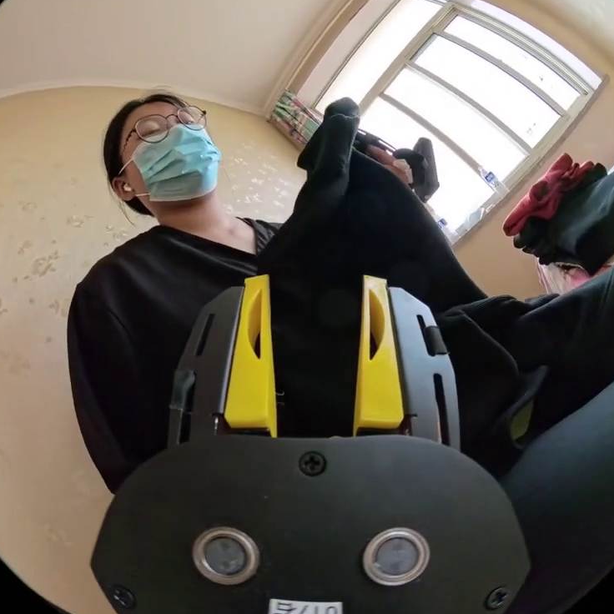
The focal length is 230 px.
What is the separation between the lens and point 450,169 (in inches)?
49.36

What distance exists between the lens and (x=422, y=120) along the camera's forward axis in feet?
4.105

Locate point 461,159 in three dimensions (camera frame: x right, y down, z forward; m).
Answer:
(1.065, -0.977, 1.179)

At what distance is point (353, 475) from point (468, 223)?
1689 millimetres

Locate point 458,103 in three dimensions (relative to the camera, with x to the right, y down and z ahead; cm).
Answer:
(108.5, -140.4, 103.4)

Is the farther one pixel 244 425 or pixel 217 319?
pixel 217 319

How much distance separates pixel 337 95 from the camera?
5.401ft

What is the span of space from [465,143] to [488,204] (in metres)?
0.477

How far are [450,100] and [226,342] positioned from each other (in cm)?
206.2

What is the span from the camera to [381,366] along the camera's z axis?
0.075 m

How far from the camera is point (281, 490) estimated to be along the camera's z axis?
0.043 metres

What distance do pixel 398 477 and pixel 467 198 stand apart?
5.791ft

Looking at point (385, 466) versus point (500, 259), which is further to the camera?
point (500, 259)

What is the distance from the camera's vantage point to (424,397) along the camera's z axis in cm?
6.5

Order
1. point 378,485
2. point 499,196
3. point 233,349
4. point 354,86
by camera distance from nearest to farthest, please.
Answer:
point 378,485 < point 233,349 < point 499,196 < point 354,86

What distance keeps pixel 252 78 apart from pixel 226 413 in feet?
9.106

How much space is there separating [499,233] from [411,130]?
0.993m

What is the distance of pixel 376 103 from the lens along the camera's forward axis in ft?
4.678

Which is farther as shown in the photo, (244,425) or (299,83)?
(299,83)

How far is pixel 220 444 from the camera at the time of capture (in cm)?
5.1

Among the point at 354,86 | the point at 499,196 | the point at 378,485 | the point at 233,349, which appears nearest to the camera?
the point at 378,485

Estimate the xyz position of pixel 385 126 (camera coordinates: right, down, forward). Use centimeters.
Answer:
(63.3, -142.1, 144.7)

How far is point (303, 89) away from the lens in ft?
5.467
